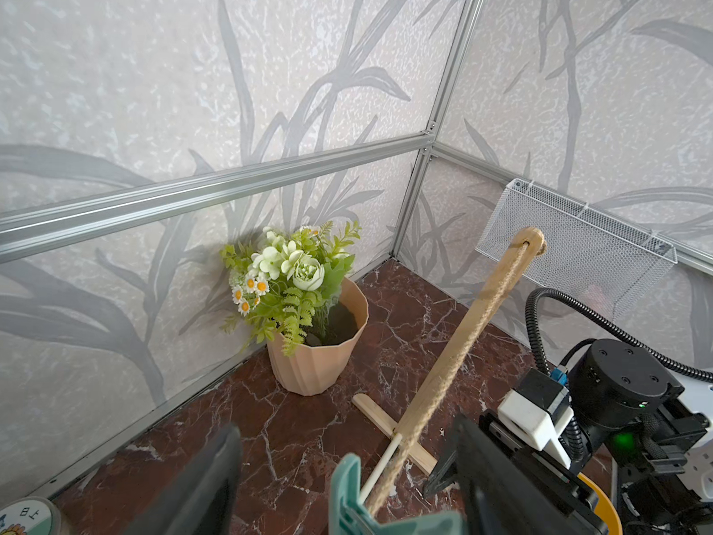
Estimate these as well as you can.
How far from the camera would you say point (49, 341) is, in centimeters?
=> I'd estimate 36.1 centimeters.
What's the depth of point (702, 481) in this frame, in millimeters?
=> Close to 466 millimeters.
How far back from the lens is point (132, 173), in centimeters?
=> About 34.6 centimeters.
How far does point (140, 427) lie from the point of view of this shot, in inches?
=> That's 20.4 inches.
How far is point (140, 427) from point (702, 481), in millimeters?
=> Close to 905 millimeters.
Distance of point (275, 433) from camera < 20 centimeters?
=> no
